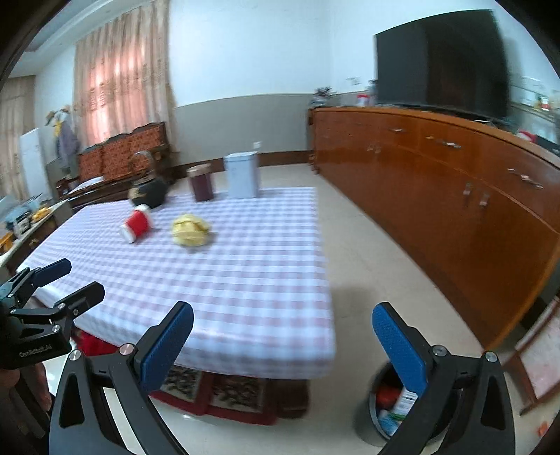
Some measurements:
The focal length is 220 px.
> what depth is the dark bin seen at (396, 410) at
I need it in centimeters. Format: JSON
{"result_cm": 35.0}
> Would the checked tablecloth seen at (228, 273) be more than 70 cm from the camera in this shot? Format: JSON
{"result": false}
> which is deeper the crumpled yellow wrapper seen at (191, 229) or the spot at pixel (267, 132)
Format: JSON
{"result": "spot at pixel (267, 132)"}
